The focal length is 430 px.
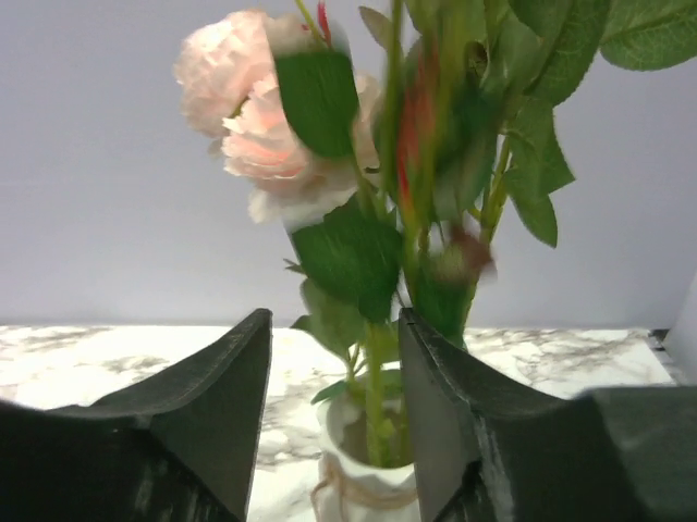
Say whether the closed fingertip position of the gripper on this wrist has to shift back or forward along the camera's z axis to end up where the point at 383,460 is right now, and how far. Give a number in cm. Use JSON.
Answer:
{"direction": "forward", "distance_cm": 6.2}

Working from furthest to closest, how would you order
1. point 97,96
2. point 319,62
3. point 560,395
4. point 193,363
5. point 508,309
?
point 508,309 → point 560,395 → point 97,96 → point 319,62 → point 193,363

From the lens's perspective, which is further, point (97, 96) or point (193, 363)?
point (97, 96)

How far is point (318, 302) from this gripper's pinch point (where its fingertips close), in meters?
0.05

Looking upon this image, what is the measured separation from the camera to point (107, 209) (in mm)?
562

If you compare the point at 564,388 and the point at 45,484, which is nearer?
the point at 45,484

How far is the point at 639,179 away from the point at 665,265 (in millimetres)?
144

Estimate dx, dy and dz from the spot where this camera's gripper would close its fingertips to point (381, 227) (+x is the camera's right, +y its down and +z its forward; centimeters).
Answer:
(1.7, -3.3, 0.8)

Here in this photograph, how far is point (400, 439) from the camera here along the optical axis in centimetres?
21.3

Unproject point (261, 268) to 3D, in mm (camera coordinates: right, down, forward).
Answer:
(-126, 7, 601)

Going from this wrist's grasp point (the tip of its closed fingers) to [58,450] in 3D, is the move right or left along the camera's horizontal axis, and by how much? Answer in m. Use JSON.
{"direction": "left", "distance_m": 0.026}

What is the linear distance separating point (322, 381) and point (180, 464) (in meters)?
0.51

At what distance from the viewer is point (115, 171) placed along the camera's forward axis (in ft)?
1.74

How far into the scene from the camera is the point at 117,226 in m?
0.57

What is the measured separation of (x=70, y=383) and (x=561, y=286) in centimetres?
68.8

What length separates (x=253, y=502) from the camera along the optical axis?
0.43m

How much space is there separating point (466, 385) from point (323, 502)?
0.19 meters

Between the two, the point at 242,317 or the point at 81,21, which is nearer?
the point at 81,21

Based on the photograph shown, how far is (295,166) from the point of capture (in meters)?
0.16

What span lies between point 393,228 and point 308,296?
0.190ft

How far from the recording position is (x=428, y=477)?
0.09m

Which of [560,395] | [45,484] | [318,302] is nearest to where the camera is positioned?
[45,484]

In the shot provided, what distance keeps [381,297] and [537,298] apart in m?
0.51

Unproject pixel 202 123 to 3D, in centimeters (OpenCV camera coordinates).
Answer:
(-7.2, -6.7, 20.5)

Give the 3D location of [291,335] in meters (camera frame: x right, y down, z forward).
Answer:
(-0.090, 0.108, 0.640)

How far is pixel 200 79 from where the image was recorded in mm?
190

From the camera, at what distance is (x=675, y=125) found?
470 millimetres
